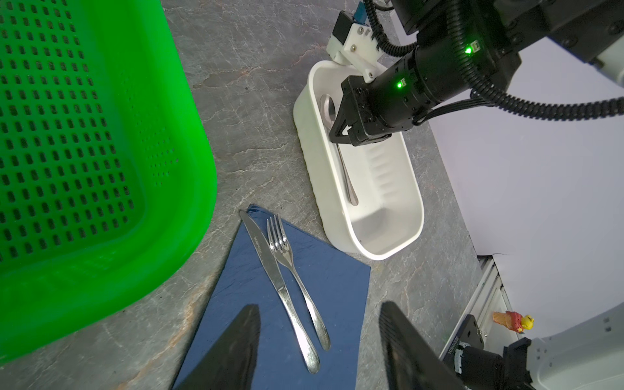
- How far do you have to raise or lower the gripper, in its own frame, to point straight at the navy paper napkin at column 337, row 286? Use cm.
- Down 15cm.
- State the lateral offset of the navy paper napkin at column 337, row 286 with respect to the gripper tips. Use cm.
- Right 3cm.
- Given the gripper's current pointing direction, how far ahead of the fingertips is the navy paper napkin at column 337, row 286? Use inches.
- 6in.
